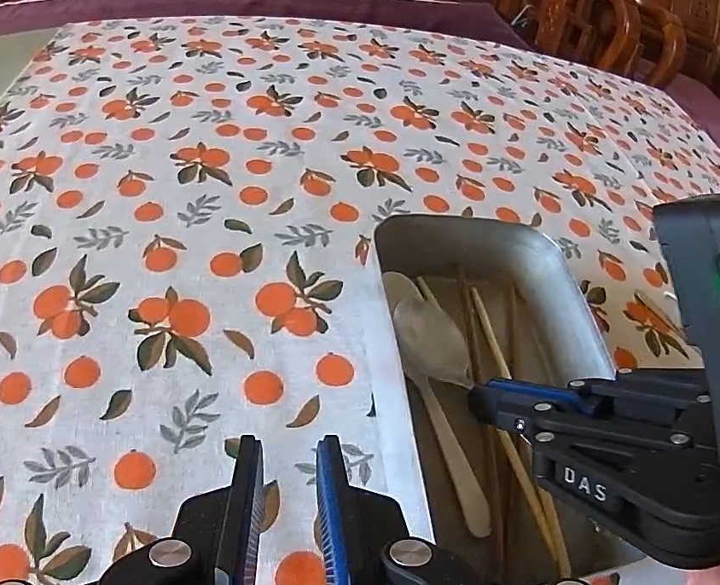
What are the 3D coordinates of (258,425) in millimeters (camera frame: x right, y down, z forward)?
(-51, 67, 257)

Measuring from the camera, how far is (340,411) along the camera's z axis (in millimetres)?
271

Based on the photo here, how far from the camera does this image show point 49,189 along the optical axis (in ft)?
1.15

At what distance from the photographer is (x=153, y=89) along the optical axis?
1.542ft

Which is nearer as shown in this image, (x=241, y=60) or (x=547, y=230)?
(x=547, y=230)

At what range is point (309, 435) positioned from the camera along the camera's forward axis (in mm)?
259

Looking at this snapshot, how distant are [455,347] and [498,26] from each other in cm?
111.3

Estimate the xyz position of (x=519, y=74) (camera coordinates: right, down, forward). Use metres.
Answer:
(0.224, -0.295, 0.650)

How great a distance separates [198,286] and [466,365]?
6.58 inches

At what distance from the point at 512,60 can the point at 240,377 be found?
0.63 metres

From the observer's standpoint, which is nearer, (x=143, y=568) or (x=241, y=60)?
(x=143, y=568)

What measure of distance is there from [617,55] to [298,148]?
2.447 ft

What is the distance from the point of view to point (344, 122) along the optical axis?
1.545ft

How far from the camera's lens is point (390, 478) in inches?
9.39

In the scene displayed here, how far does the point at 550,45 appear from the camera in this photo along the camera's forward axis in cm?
104.5

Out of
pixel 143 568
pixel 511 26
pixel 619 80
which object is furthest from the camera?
pixel 511 26

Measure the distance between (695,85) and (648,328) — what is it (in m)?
1.40

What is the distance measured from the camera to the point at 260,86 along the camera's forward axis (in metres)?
0.50

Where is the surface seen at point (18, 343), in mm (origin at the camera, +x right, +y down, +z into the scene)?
(-198, 28, 258)

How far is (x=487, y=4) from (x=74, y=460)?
1.43m

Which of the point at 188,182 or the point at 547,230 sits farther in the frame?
the point at 547,230

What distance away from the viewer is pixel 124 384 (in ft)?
0.84

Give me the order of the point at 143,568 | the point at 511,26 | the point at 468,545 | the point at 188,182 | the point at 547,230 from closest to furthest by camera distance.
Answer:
the point at 143,568, the point at 468,545, the point at 188,182, the point at 547,230, the point at 511,26
